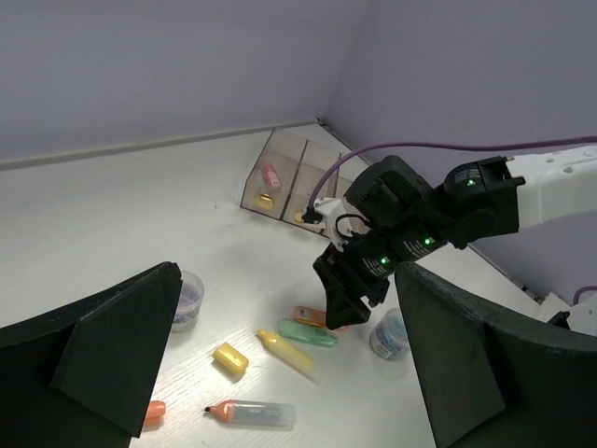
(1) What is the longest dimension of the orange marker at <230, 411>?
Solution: 4.0 inches
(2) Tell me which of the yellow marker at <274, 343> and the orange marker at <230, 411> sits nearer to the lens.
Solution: The orange marker
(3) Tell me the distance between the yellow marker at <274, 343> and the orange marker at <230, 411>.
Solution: 4.0 inches
